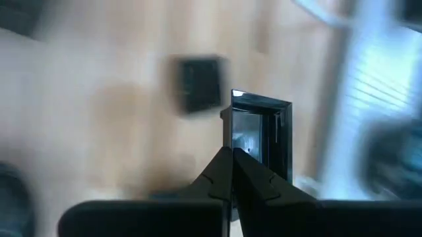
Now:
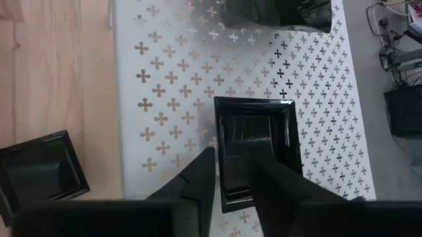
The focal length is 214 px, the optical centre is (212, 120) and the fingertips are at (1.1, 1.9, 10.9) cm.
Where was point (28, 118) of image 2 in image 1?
[195, 36]
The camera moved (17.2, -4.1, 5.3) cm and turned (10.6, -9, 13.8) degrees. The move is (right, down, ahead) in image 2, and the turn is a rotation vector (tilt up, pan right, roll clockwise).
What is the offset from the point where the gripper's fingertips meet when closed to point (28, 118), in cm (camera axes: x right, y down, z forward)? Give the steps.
Same point in image 1: (195, 36)
Lens distortion: small
With the camera's turn undone = (195, 36) rotated by (-10.6, 9, -13.8) degrees = (215, 81)
Shift in x = 215 - 28 = 187 px
Pixels from centre = 215 - 212 = 3 px
Depth = (focal length * move right - pixels from centre * move ahead) / shift = (214 * 17.2 - 3 * 5.3) / 187 = (3680.8 - 15.9) / 187 = 3664.9 / 187 = 19.6 cm
Right of the camera: about -17.1 cm
Down from the camera: about -0.1 cm
Offset = (right, down, depth) - fingertips = (-17.1, -0.1, 19.6) - (1.1, 1.9, 10.9) = (-18.2, -2.0, 8.7) cm
Would the fingertips close on that exact spot? no
